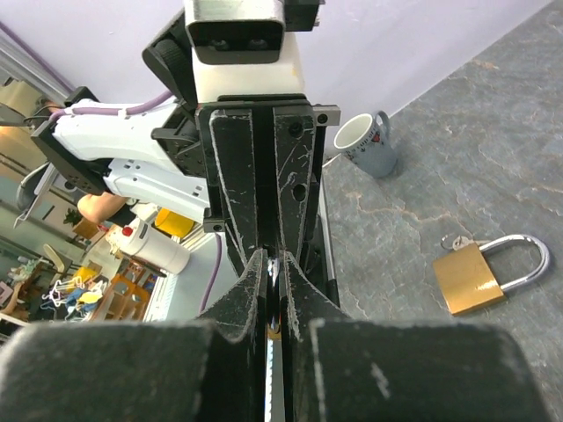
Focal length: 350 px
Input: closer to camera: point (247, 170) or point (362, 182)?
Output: point (247, 170)
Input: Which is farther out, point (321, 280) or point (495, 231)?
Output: point (321, 280)
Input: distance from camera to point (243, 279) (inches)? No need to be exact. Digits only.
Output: 4
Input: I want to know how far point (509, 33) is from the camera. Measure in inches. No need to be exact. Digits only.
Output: 21
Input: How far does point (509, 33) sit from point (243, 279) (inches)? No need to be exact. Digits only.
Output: 25
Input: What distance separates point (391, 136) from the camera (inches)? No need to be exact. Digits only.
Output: 23
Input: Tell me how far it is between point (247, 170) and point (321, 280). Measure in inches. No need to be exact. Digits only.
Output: 14
